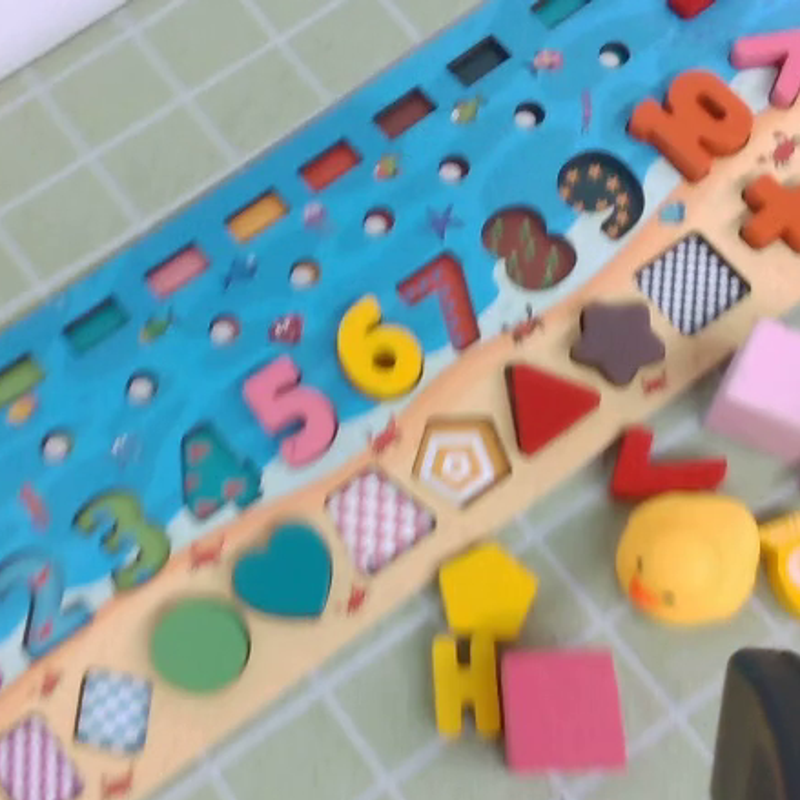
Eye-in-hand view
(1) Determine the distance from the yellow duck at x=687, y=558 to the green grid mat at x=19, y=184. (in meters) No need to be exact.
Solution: 0.31 meters.
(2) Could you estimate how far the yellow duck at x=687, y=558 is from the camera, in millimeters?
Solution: 360 millimeters.
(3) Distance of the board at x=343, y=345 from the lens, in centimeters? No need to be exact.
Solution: 42 centimeters.
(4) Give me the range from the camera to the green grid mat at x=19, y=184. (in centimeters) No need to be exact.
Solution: 47 centimeters.
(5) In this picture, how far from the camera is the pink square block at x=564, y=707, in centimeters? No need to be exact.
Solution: 36 centimeters.
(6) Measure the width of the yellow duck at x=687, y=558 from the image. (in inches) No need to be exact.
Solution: 2 inches.
